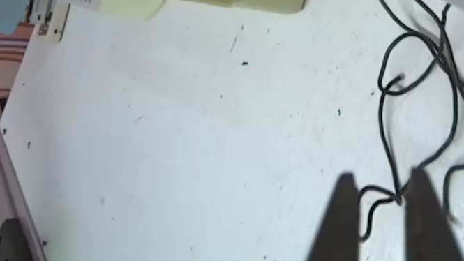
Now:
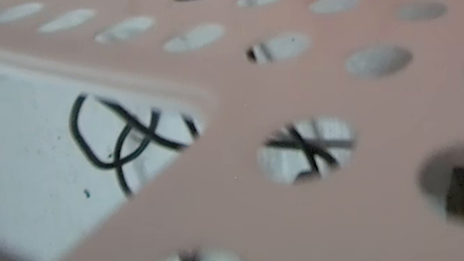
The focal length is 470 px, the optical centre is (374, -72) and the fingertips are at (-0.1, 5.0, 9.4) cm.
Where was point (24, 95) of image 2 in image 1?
[325, 31]
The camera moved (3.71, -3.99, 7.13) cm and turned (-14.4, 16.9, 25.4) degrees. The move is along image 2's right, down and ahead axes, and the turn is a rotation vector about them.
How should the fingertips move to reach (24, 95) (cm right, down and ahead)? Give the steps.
Same point in image 1: (325, 31)
Lens distortion: small
Without the rotation = (325, 31) rotated by (14.4, -16.9, -25.4) degrees = (210, -40)
Disparity in x = 210 − 24 = 186 px
Pixels from centre = 210 − 374 = -164 px
Depth = (focal length × move right − pixels from centre × move ahead) ÷ disparity = (470 × 3.71 − (-164) × 7.13) ÷ 186 = (1743.7 − (-1169.32)) ÷ 186 = 2913.02 ÷ 186 = 15.7 cm
Right of the camera ≈ -11.7 cm
Down from the camera ≈ 5.2 cm
Offset = (right, down, depth) − fingertips = (-11.7, 5.2, 15.7) − (-0.1, 5.0, 9.4) = (-11.6, 0.2, 6.3) cm
Between the fingers? no
